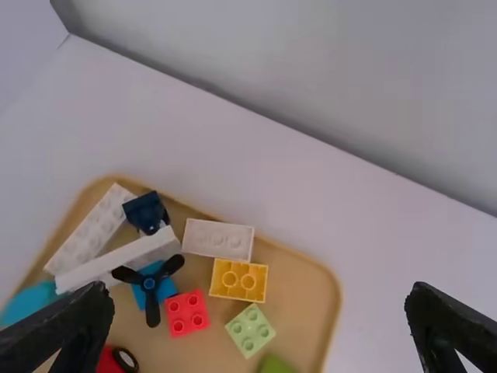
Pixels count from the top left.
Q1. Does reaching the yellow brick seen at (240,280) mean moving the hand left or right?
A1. It's left for the yellow brick seen at (240,280).

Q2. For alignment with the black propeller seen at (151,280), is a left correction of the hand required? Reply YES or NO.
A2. YES

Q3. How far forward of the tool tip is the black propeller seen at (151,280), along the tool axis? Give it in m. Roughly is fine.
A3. I'd say 0.13 m.

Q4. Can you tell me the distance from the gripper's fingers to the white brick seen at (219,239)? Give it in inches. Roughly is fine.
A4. Around 8 in to the white brick seen at (219,239).

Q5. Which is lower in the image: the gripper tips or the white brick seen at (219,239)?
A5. The gripper tips are lower in the image.

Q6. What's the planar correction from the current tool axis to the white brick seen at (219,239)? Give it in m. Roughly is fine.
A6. To line the gripper up with the white brick seen at (219,239) in its own frame, it should move 0.03 m to the left and 0.09 m down.

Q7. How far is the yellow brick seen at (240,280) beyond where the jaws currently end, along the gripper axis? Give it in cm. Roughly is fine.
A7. The yellow brick seen at (240,280): 13 cm.

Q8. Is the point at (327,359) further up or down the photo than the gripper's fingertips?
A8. The point at (327,359) is further down in the photo.

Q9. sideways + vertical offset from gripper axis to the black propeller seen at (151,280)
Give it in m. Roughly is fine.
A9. The sideways and vertical offset from the gripper's axis to the black propeller seen at (151,280) is 0.09 m to the left and 0.11 m down.

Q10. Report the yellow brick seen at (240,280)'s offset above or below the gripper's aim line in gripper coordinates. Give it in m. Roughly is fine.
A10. The gripper's vertical error to the yellow brick seen at (240,280), expressed in its own frame, is 0.12 m down.

